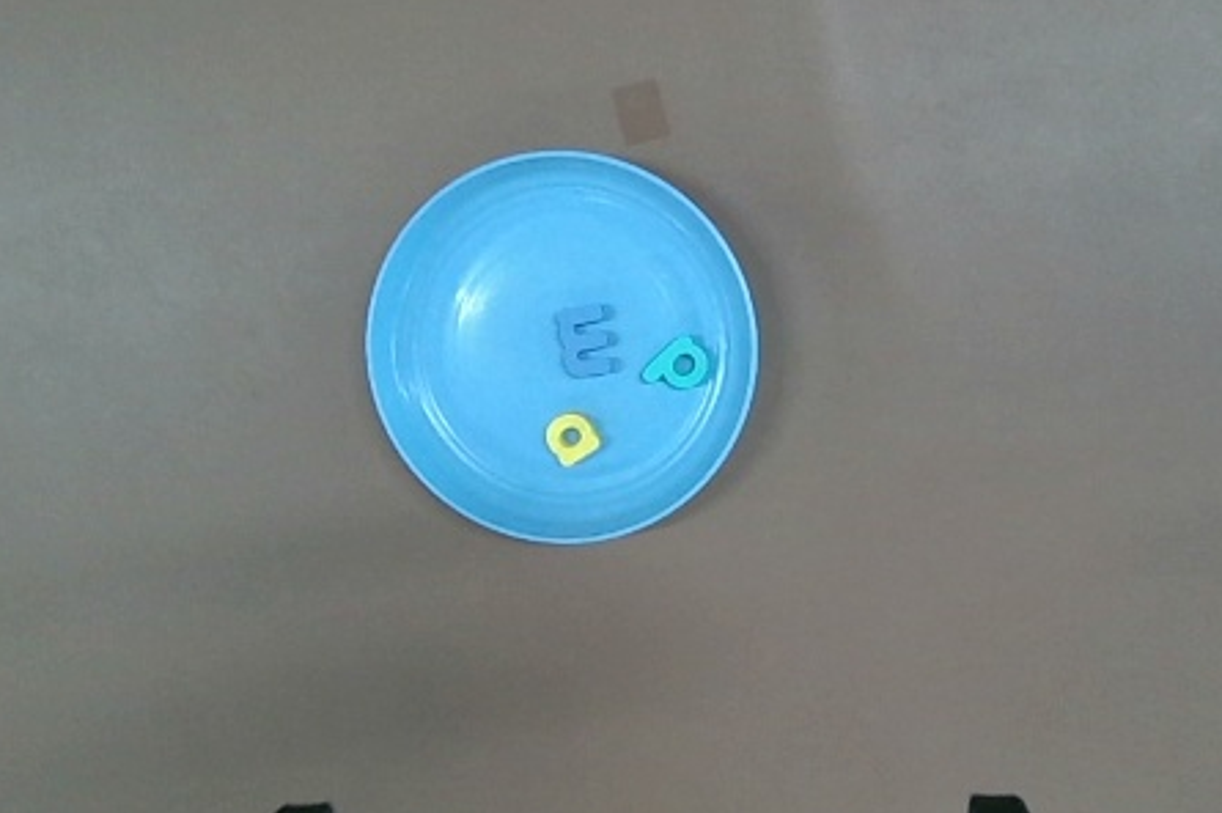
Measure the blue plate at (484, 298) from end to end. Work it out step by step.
Physical size ~ 19.8 cm
Edges: (366, 347), (759, 347)
Size in the image = 759 - 366 = 393 px
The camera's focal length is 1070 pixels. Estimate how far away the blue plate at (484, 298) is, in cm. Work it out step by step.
Depth = focal length * physical size / size in the image = 1070 * 19.8 / 393 = 53.9 cm
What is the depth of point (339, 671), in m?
0.583
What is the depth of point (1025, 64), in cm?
54.2
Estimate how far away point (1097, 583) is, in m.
0.573
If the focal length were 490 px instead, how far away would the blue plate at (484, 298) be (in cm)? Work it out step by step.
Depth = focal length * physical size / size in the image = 490 * 19.8 / 393 = 24.7 cm
